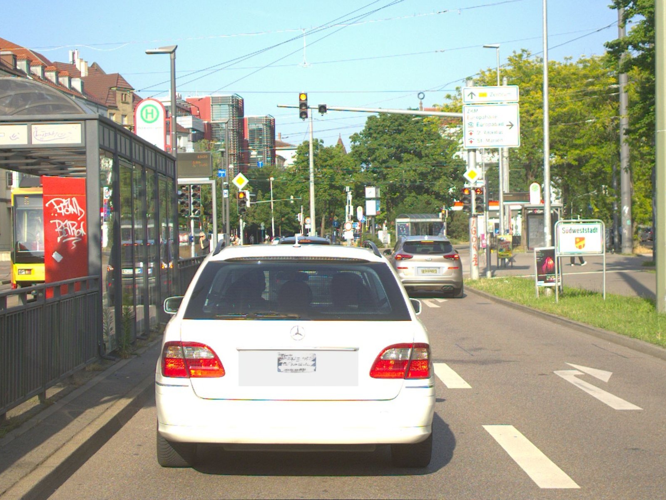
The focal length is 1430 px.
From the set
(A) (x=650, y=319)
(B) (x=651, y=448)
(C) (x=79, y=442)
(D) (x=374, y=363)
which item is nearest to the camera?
(D) (x=374, y=363)

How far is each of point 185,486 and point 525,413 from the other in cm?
475

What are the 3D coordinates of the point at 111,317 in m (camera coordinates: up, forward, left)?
(-0.70, 14.70, 2.29)

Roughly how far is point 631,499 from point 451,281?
2793 cm

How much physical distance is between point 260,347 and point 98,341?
240 inches

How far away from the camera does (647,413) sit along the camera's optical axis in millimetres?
12782

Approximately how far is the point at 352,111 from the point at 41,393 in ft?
114

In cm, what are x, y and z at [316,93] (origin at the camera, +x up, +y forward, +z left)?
(490, 4499, 52)

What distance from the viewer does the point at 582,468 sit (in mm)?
9659

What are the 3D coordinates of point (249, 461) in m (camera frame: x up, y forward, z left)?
(-1.23, 8.35, 0.49)

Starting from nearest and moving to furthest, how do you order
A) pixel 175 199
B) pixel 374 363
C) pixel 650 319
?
pixel 374 363
pixel 175 199
pixel 650 319

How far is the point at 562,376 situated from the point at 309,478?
7742mm

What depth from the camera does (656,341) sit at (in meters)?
20.2

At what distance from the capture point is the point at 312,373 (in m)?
8.34

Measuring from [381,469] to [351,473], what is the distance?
0.25 m

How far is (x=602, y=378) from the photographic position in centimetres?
1614

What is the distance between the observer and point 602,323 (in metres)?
24.0

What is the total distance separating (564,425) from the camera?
12000mm

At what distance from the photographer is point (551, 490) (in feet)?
28.9

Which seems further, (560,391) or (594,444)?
(560,391)

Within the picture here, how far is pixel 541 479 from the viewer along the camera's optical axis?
9.26 metres

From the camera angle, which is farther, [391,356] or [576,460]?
[576,460]

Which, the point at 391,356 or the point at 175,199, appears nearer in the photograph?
the point at 391,356
